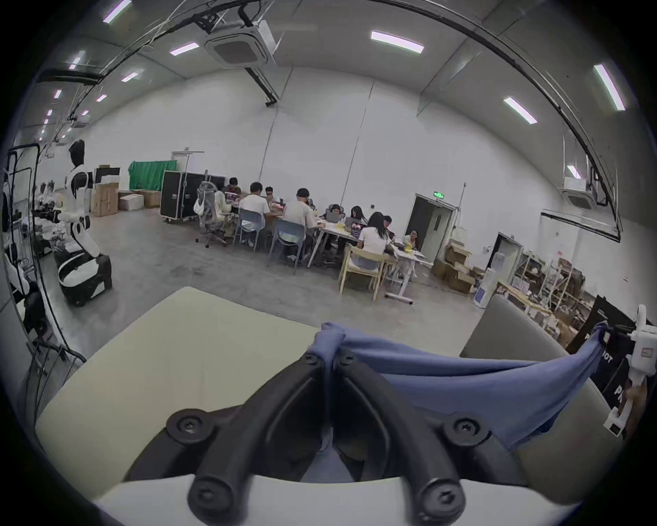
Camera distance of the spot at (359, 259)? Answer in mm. around 2690 mm
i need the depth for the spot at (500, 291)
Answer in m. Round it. around 3.82 m
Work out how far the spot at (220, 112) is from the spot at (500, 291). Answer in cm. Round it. around 1010 cm
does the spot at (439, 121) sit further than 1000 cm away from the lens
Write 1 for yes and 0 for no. 0
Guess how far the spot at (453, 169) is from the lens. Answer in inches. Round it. around 192 in
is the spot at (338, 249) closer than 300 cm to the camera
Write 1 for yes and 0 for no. 0
